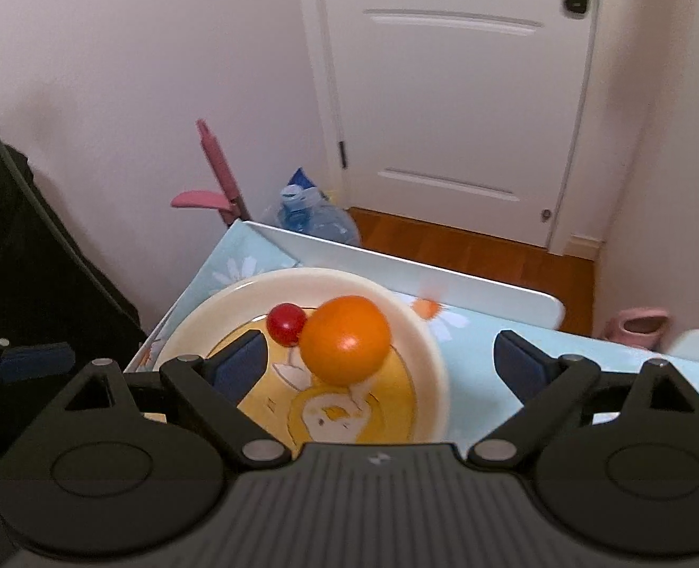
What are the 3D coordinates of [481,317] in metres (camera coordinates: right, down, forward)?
(0.099, 0.027, 0.289)

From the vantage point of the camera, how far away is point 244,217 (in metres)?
0.519

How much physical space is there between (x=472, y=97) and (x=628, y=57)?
466mm

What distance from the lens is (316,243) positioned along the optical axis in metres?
0.316

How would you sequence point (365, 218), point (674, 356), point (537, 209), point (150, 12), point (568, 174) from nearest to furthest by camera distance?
1. point (674, 356)
2. point (150, 12)
3. point (568, 174)
4. point (537, 209)
5. point (365, 218)

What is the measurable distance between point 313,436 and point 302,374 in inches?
1.91

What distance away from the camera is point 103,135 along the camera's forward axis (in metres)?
0.595

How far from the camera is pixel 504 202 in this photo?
1221 mm

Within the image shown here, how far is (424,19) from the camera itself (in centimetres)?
87.2

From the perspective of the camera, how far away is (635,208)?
843 millimetres

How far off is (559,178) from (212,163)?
102.9 cm

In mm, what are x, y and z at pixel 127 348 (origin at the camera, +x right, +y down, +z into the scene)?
(-348, 107, 545)

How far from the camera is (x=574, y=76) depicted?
2.628ft

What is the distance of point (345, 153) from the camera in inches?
53.36

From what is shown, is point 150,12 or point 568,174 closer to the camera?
point 150,12

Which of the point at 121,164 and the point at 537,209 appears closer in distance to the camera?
the point at 121,164

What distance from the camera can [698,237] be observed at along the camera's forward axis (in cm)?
46.9

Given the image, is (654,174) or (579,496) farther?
(654,174)

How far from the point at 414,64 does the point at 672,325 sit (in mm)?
933

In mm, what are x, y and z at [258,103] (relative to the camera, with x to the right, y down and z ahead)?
(-254, -480, 969)

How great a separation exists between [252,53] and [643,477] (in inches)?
42.55

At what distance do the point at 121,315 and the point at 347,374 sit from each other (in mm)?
445

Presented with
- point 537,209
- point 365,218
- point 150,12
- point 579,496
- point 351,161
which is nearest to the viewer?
point 579,496
